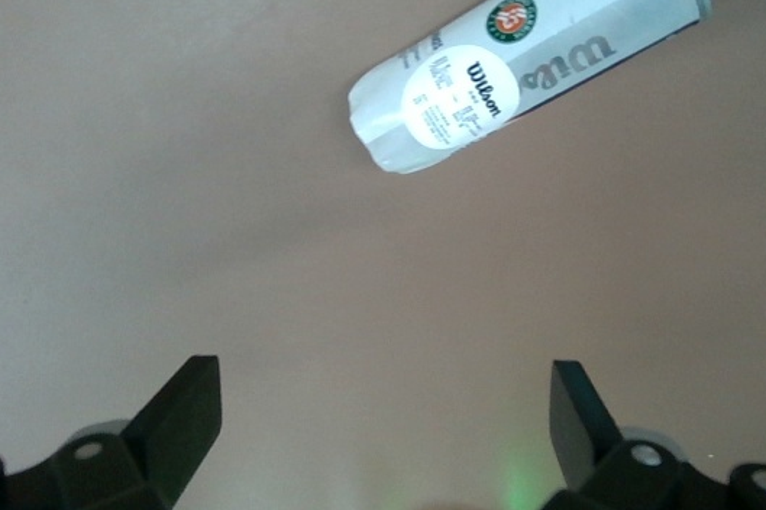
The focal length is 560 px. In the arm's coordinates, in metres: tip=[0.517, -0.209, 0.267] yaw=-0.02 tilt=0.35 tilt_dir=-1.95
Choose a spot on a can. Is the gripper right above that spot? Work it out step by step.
Can: at (533, 73)
Going straight down, the gripper lands at: (446, 146)
Gap right in the picture ≈ 0.050 m
Gap up in the picture ≈ 0.048 m
Picture right, in the arm's axes = (cos(yaw), sin(yaw)) = (cos(-0.02), sin(-0.02)) = (1.000, -0.020)
Picture up, in the arm's axes = (-sin(yaw), cos(yaw)) = (0.020, 1.000)
Move = gap right × picture right + gap up × picture up = 0.050 × (1.000, -0.020) + 0.048 × (0.020, 1.000) = (0.051, 0.047) m
New position = tip + move = (0.517, -0.209) + (0.051, 0.047) = (0.568, -0.162) m
Distance to move = √(0.051² + 0.047²) = 0.069 m
Lined up (within 0.02 m)? 0.069 ≥ 0.02, so no
